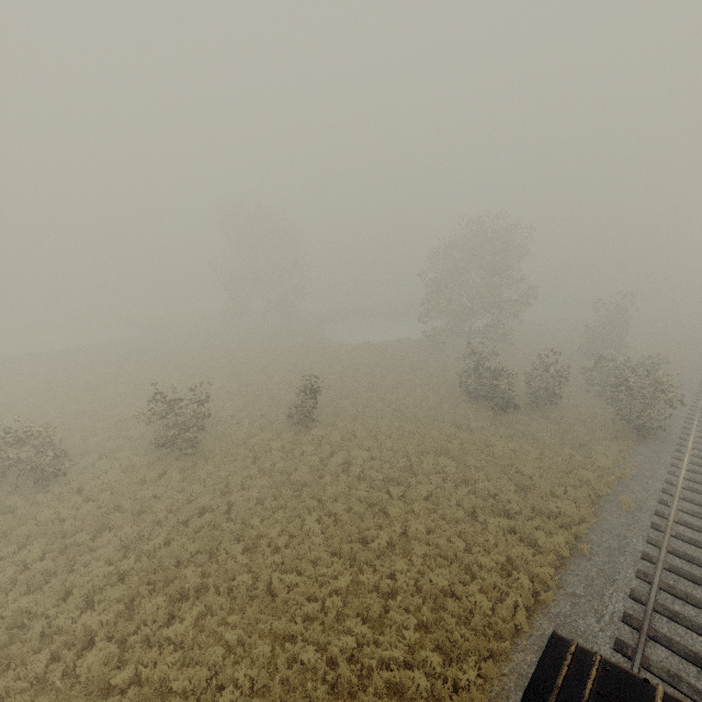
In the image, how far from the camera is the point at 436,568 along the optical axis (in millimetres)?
11719

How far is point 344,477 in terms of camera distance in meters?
16.2

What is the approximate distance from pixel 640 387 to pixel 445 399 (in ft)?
37.7

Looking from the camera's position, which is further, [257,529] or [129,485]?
[129,485]

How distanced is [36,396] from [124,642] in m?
23.3

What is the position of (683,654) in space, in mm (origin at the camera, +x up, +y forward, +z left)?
(-7513, 8695, -8247)

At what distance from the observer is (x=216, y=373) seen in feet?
102

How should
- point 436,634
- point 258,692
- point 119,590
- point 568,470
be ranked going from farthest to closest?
point 568,470 > point 119,590 > point 436,634 > point 258,692

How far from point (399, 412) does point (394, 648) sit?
614 inches

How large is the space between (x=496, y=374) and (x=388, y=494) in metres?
12.5

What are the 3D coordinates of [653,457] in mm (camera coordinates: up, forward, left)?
(-5537, 18172, -15645)

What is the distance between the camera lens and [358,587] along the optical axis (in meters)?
11.1

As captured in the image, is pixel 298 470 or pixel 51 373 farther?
pixel 51 373

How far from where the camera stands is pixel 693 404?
994 inches

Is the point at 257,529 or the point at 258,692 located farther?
the point at 257,529

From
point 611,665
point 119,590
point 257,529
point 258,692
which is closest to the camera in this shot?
point 611,665

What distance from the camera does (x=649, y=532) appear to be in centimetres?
1280

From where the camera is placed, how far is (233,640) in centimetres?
941
